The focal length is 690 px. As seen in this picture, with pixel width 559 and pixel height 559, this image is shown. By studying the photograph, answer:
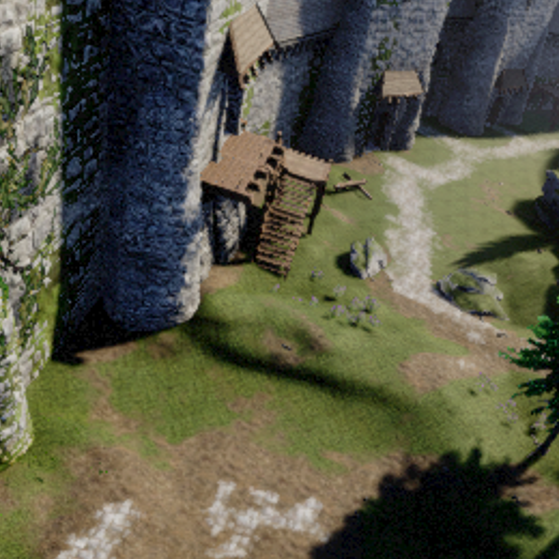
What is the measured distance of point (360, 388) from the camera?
29057 millimetres

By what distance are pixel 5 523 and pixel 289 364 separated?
13.2 m

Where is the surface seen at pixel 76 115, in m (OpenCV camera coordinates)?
(-6.01, -4.66, 24.22)

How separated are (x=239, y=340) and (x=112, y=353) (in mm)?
5078

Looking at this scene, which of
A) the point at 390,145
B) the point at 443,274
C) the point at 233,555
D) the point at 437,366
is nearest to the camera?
the point at 233,555

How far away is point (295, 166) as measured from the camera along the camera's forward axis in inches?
1578

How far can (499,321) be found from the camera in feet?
124

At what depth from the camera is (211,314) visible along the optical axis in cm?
3026

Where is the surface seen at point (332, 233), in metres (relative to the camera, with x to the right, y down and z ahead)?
(3.27, -2.34, 41.59)

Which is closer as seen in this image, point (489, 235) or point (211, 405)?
point (211, 405)

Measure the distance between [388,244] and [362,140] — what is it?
1332cm

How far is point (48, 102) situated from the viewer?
22.2 meters

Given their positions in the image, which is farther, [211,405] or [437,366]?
[437,366]

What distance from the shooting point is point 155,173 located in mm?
26843

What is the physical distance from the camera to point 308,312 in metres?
32.3

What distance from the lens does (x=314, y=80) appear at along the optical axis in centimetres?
4974

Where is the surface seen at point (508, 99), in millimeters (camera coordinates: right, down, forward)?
(22525, -16728, 69868)

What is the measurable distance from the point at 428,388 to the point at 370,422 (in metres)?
3.54

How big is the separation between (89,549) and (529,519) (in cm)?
1528

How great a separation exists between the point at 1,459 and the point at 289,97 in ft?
105

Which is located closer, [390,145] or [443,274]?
[443,274]

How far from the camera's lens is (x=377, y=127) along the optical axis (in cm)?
5618

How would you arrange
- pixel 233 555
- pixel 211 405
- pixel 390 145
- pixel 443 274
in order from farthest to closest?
1. pixel 390 145
2. pixel 443 274
3. pixel 211 405
4. pixel 233 555
